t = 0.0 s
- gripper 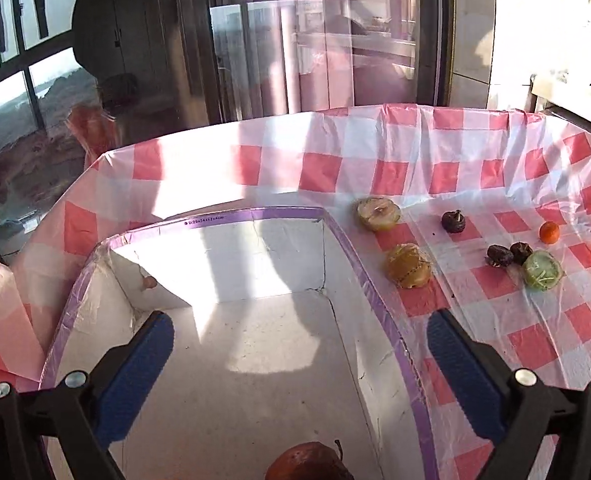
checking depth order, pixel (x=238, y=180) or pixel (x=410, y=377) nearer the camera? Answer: pixel (x=410, y=377)
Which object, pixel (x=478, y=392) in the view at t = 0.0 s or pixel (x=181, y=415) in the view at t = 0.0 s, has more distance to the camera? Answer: pixel (x=181, y=415) in the view at t = 0.0 s
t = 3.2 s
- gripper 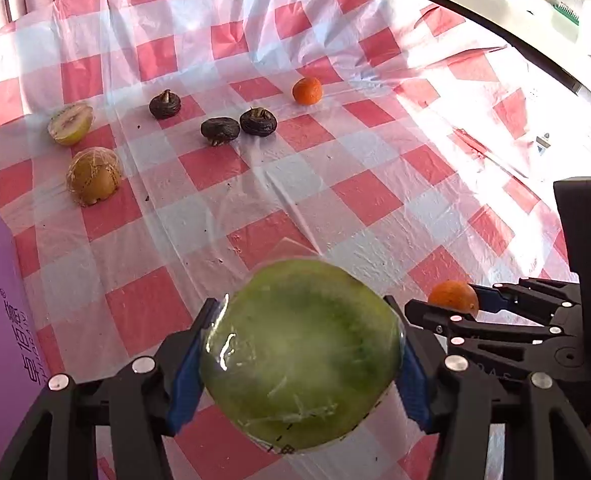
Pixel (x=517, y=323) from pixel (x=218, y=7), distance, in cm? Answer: 52.4 centimetres
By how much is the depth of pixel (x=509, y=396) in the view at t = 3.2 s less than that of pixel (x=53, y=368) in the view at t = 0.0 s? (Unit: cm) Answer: 11.2 centimetres
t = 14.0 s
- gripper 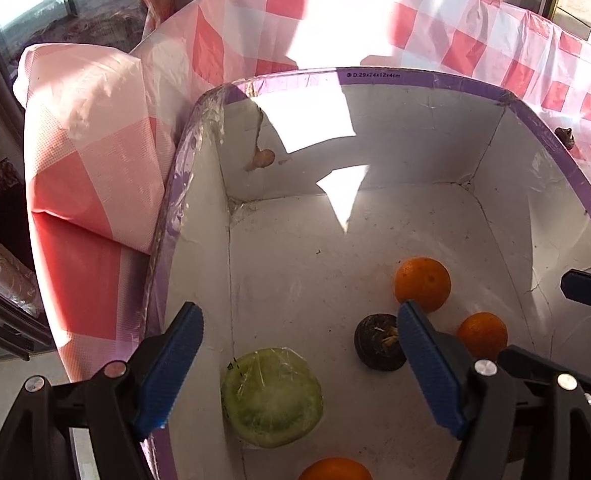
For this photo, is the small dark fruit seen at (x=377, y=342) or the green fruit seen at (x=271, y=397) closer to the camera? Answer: the green fruit
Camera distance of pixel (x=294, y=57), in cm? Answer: 28.5 centimetres
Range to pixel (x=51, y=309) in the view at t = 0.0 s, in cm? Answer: 20.9 centimetres
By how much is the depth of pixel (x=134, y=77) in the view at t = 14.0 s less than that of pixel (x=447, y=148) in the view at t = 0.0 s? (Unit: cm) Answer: 33.4 centimetres
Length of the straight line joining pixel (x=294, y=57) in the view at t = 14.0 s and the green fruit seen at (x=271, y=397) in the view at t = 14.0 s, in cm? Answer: 30.7 centimetres
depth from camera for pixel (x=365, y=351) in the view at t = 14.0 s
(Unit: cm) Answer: 18.8 centimetres
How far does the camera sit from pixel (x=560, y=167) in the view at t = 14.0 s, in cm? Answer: 15.7 centimetres
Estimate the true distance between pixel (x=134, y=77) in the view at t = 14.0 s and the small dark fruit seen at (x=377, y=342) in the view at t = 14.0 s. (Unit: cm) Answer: 19.8 centimetres
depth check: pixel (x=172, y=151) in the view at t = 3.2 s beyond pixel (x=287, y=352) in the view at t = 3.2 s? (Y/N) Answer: Y
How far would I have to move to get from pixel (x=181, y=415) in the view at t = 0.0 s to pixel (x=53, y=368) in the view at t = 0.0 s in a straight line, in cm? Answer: 13.2 centimetres
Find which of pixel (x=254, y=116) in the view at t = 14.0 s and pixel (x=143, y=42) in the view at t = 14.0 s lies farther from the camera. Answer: pixel (x=254, y=116) in the view at t = 14.0 s
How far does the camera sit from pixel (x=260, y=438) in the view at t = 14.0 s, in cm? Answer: 14.9 centimetres
